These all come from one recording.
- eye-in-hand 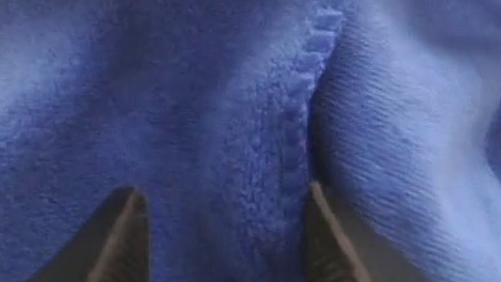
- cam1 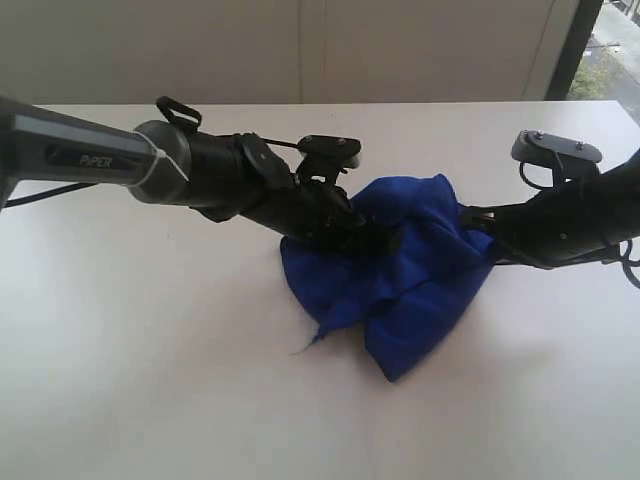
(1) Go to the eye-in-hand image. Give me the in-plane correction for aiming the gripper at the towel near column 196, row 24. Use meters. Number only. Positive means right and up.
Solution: -0.006, 0.036
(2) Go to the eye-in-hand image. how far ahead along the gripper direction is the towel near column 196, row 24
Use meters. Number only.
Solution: 0.023
